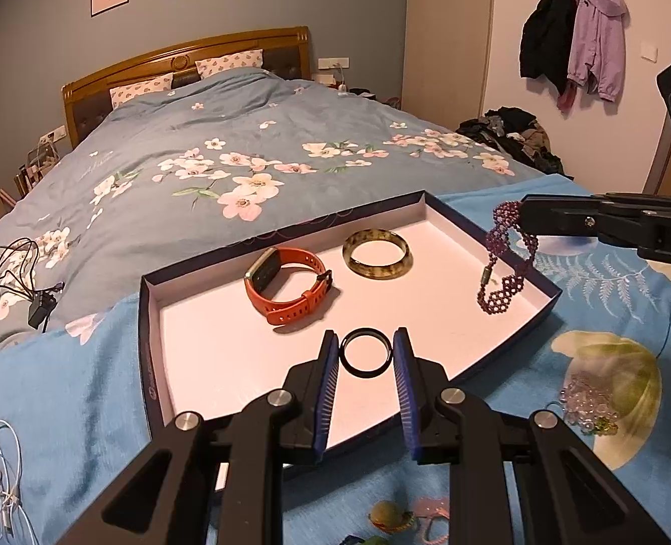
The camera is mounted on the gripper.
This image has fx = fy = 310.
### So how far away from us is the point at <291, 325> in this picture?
22.8 centimetres

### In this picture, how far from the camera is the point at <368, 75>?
214.1 centimetres

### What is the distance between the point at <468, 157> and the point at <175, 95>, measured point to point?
161.3 centimetres

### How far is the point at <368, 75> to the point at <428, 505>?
266.0 centimetres

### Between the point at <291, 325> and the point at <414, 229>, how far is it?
17.1 centimetres

